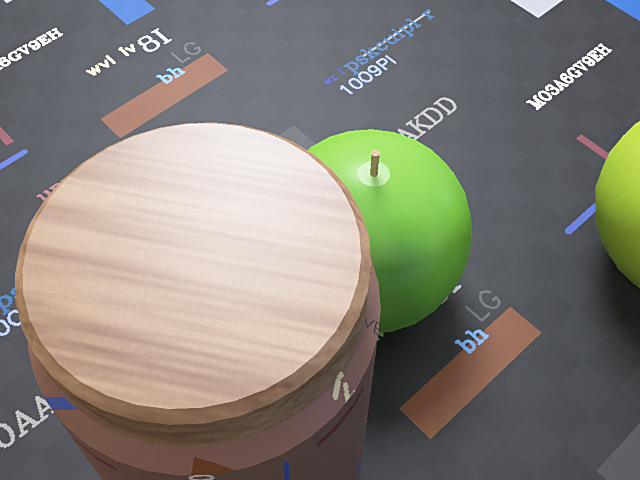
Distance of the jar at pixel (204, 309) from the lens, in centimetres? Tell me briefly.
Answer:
The jar at pixel (204, 309) appears at a camera distance of 14.9 centimetres.
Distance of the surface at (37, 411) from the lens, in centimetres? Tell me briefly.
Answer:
The surface at (37, 411) appears at a camera distance of 28.6 centimetres.
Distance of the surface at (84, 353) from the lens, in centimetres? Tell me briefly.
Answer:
The surface at (84, 353) appears at a camera distance of 14.4 centimetres.
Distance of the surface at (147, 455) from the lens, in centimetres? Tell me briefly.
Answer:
The surface at (147, 455) appears at a camera distance of 15.2 centimetres.
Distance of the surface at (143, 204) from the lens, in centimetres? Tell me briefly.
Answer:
The surface at (143, 204) appears at a camera distance of 16.1 centimetres.
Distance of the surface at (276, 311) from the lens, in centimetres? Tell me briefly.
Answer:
The surface at (276, 311) appears at a camera distance of 14.9 centimetres.
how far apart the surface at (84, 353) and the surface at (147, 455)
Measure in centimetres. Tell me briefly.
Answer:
From the surface at (84, 353) to the surface at (147, 455) it is 2.3 centimetres.
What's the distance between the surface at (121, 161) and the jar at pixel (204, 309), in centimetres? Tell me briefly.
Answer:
The Euclidean distance from the surface at (121, 161) to the jar at pixel (204, 309) measures 3.9 centimetres.
